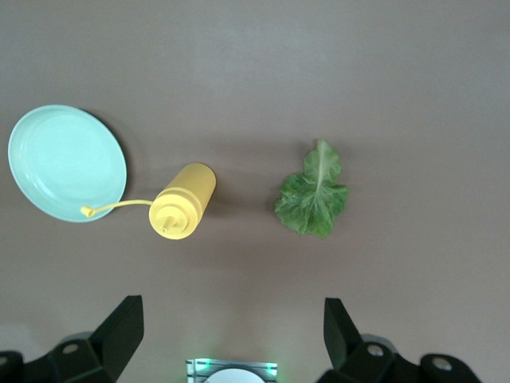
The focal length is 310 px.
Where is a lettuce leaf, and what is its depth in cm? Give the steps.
Location: (311, 201)
Edge pixels: (294, 230), (336, 152)
Size in the image = sqrt((336 - 294)^2 + (230 - 152)^2) = 89 px
Physical size: about 15.4 cm
Depth = focal length * physical size / size in the image = 310 * 15.4 / 89 = 53.6 cm
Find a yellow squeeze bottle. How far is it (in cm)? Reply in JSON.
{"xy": [176, 211], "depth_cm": 37.1}
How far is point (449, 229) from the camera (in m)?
0.547
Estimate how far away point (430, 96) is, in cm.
47.7
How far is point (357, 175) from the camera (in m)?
0.523
